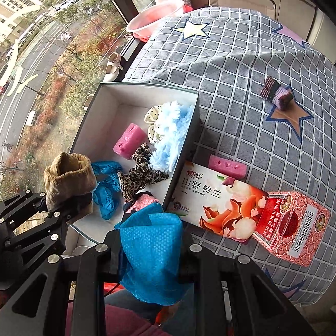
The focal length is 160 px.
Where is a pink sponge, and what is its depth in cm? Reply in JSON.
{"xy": [127, 140], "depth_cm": 30.6}
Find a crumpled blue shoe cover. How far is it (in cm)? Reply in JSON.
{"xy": [152, 232], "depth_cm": 8.2}
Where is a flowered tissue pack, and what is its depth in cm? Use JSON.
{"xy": [219, 204], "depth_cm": 22.4}
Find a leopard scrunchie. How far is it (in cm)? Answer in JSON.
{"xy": [142, 173], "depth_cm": 29.0}
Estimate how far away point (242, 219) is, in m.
0.210
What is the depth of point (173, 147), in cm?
26.8
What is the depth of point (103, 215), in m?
0.332
